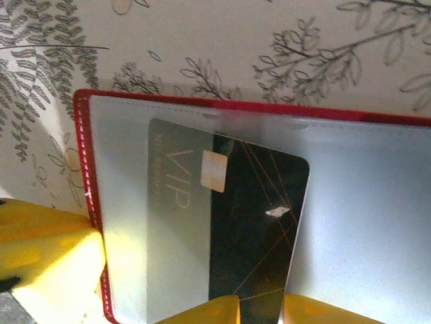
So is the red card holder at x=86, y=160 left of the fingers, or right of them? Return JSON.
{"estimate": "left"}

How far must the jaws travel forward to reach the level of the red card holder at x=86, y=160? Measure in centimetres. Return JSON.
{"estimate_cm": 4.7}

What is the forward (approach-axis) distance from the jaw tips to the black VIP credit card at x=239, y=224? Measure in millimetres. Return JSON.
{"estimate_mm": 17}

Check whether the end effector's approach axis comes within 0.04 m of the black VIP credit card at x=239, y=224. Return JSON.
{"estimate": true}

